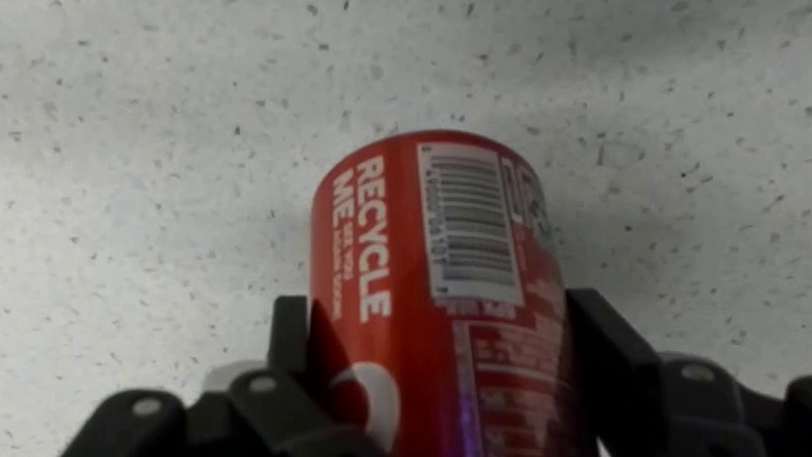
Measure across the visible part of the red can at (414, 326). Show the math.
Actual size ≈ 5.2 cm
Endpoints: (314, 346), (565, 298)
Size in the image = √((565 − 314)² + (346 − 298)²) = 256 px
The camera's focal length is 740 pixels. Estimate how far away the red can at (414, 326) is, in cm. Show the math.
Depth = focal length × actual size ÷ size in the image = 740 × 5.2 ÷ 256 = 15.0 cm
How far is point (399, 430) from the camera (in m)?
0.129
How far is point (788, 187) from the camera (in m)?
0.202
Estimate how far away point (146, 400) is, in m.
0.118
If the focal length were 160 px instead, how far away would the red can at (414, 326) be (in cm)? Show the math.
Depth = focal length × actual size ÷ size in the image = 160 × 5.2 ÷ 256 = 3.2 cm
